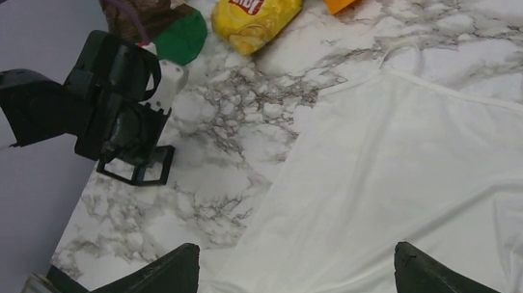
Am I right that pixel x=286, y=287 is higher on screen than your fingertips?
no
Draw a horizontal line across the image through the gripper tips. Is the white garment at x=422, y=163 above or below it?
above
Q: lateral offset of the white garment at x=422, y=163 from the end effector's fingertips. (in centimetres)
13.3 cm right
